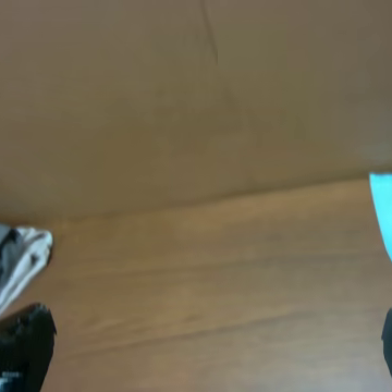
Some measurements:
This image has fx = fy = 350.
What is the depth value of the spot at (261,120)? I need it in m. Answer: 0.58 m
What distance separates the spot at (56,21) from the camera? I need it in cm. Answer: 50 cm
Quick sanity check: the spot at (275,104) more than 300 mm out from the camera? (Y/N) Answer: Y
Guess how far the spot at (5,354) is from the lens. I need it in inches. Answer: 3 in
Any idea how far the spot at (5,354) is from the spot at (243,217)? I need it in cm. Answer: 60 cm
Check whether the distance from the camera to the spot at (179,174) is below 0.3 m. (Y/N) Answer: N
